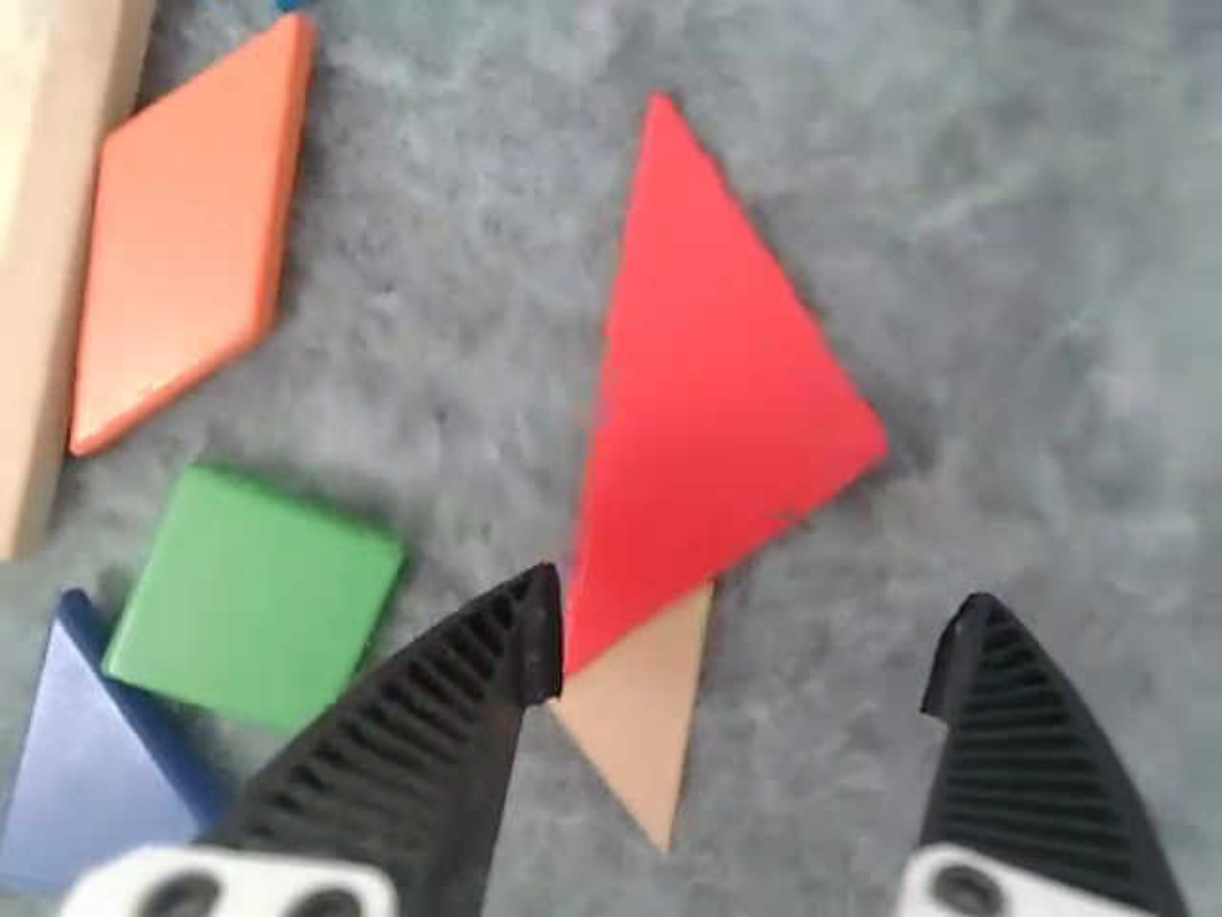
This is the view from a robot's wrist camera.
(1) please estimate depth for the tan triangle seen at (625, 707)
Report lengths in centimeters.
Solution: 14.7 centimeters, roughly.
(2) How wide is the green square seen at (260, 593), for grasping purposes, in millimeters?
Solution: It's about 35 millimeters across.
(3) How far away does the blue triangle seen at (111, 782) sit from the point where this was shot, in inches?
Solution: I'd say 5.5 inches.
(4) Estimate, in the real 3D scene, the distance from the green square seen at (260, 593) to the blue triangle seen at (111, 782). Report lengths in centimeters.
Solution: My estimate is 4.0 centimeters.
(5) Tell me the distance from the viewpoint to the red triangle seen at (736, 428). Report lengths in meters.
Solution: The camera is 0.144 meters from the red triangle seen at (736, 428).
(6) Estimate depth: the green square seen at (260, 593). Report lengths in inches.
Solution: Its depth is about 5.4 inches.
